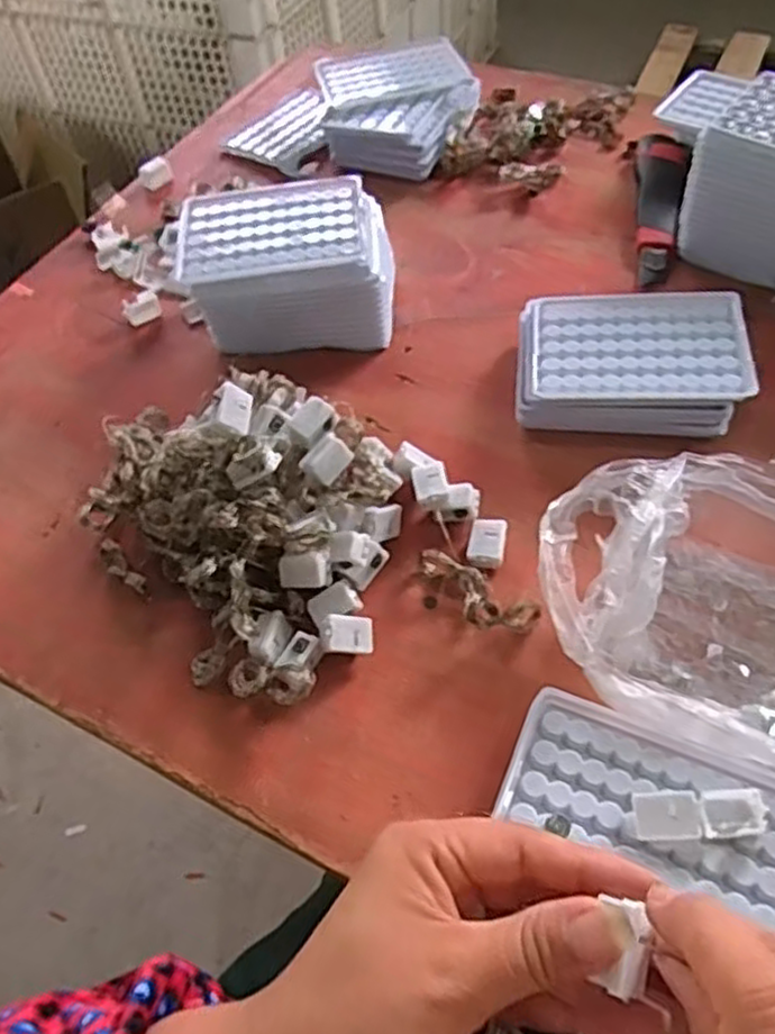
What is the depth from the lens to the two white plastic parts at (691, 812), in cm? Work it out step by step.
Edge pixels: (632, 817), (767, 813)
True span across the line of sight ≈ 5.9 cm
Span in pixels = √((767 - 632)² + (817 - 813)²) = 135 px
Focal length ≈ 800 px
Depth = focal length × true span / span in pixels = 800 × 5.9 / 135 = 35.0 cm
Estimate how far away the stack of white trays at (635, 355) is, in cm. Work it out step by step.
Edge pixels: (516, 369), (755, 364)
True span across the line of sight ≈ 15.6 cm
Span in pixels = √((755 - 516)² + (369 - 364)²) = 239 px
Depth = focal length × true span / span in pixels = 800 × 15.6 / 239 = 52.2 cm
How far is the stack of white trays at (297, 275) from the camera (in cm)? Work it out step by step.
Edge pixels: (173, 264), (395, 264)
True span across the line of sight ≈ 16.1 cm
Span in pixels = 395 - 173 = 222 px
Depth = focal length × true span / span in pixels = 800 × 16.1 / 222 = 58.0 cm
